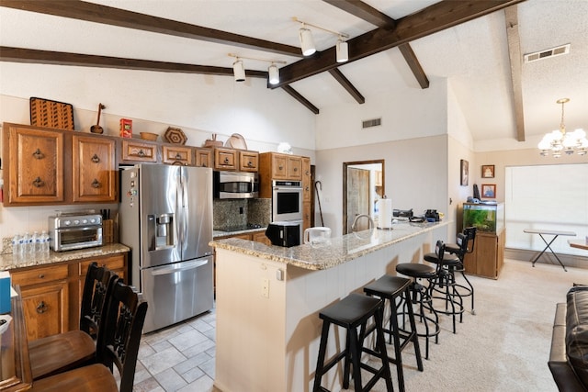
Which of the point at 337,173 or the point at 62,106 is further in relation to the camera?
the point at 337,173

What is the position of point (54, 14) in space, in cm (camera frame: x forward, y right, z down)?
(220, -188, -143)

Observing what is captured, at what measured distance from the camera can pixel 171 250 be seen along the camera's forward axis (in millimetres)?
3113

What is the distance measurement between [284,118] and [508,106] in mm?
4168

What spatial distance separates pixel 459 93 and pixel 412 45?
1.53m

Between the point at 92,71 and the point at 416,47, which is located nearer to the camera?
the point at 92,71

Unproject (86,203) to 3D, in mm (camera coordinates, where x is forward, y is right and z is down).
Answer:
(3031, -2238, 79)

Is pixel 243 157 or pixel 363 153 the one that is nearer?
pixel 243 157

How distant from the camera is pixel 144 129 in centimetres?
377

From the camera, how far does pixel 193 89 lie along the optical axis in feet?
14.1

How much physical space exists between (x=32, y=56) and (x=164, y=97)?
1.42m

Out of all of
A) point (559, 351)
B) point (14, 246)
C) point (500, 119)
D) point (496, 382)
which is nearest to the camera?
point (559, 351)

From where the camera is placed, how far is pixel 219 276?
84.6 inches

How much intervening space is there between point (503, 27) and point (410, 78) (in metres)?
1.48

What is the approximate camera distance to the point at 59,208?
3.05m

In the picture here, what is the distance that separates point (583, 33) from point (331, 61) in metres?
3.13

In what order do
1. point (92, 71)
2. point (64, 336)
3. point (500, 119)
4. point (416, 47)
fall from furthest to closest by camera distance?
point (500, 119), point (416, 47), point (92, 71), point (64, 336)

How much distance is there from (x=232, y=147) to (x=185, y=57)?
144 centimetres

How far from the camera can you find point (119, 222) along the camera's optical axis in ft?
10.8

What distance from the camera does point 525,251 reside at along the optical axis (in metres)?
6.14

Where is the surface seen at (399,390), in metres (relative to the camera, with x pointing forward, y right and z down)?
(2.04, 0.77, 1.42)

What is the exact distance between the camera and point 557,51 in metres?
3.74

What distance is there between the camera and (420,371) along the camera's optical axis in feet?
7.68
